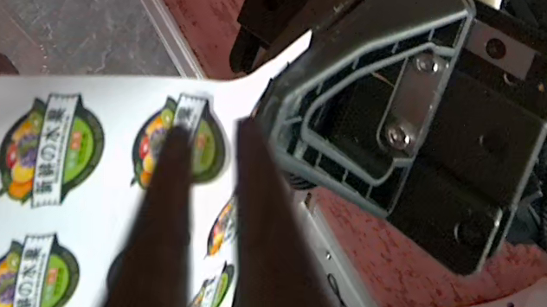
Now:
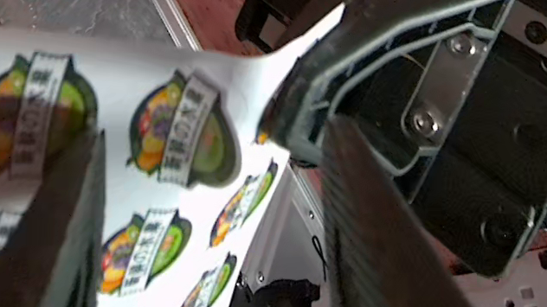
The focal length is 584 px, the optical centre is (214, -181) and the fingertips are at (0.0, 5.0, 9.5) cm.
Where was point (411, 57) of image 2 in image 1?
[379, 75]
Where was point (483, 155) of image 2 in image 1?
[454, 164]
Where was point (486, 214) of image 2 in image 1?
[458, 217]
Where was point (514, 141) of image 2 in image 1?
[480, 149]
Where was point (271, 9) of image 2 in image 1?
[260, 41]
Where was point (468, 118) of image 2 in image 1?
[438, 130]
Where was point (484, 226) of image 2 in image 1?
[457, 228]
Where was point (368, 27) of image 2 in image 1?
[334, 49]
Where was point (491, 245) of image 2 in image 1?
[463, 244]
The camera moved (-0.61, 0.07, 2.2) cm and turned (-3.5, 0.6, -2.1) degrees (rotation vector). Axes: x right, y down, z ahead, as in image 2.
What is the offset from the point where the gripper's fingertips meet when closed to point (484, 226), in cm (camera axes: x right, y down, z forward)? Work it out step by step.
Match in image 1: (457, 228)
Lens distortion: small
With the camera's turn undone = (457, 228) rotated by (3.5, -0.6, 2.1) degrees = (427, 183)
Shift in x = 427 - 484 = -57 px
Pixels from centre = 427 - 214 = 213 px
Depth = (focal length × move right - pixels from centre × move ahead) / shift = (584 × (-0.61) - 213 × 2.2) / (-57) = (-356.24 - 468.6) / (-57) = -824.84 / (-57) = 14.5 cm
Right of the camera ≈ 6.7 cm
Down from the camera ≈ 9.5 cm
Offset = (right, down, depth) - fingertips = (6.7, 9.5, 14.5) - (0.0, 5.0, 9.5) = (6.7, 4.5, 5.0) cm
Is that point where the fingertips would close? no
